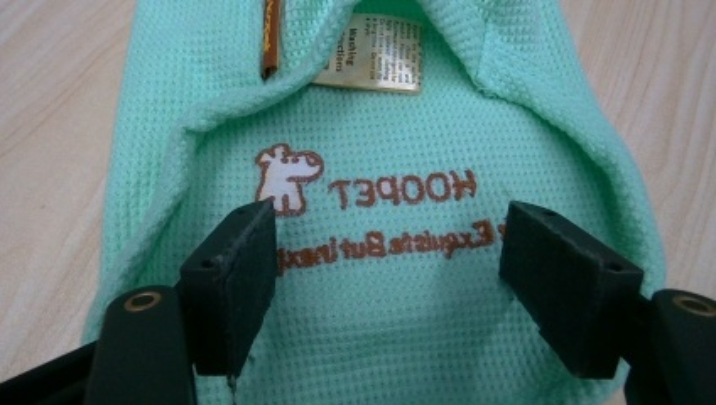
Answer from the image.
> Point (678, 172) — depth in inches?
Depth: 4.9 inches.
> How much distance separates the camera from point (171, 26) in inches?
Point (171, 26) sits about 4.5 inches away.
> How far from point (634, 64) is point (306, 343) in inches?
My estimate is 6.0 inches.
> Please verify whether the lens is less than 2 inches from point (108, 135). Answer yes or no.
No
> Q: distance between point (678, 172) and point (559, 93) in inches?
Best guess: 2.2 inches.
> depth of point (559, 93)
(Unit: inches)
It's about 4.3 inches away.
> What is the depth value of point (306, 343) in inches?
Somewhere near 3.5 inches.
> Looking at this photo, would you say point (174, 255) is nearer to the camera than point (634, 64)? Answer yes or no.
Yes
